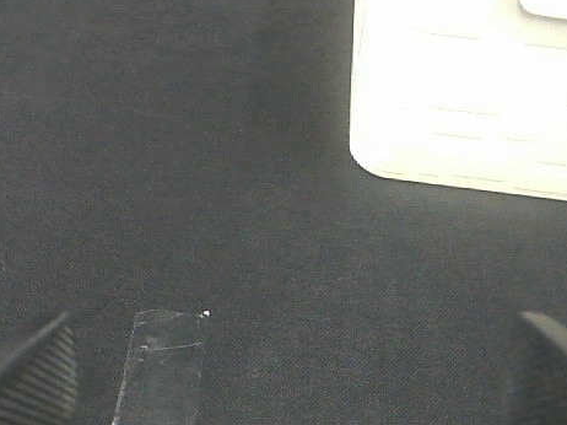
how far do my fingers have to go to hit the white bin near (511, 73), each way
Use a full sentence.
Move the gripper 13.7 centimeters to the right, 1.1 centimeters up and 26.8 centimeters forward.

